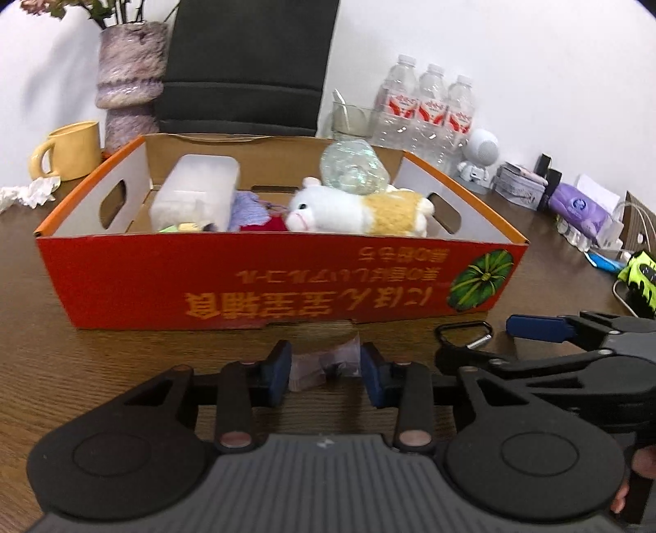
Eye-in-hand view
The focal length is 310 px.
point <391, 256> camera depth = 16.8 cm.
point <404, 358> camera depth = 18.6 cm.
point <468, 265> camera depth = 19.1 cm.
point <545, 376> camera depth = 9.9 cm.
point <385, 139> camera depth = 52.2 cm.
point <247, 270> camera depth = 15.0 cm.
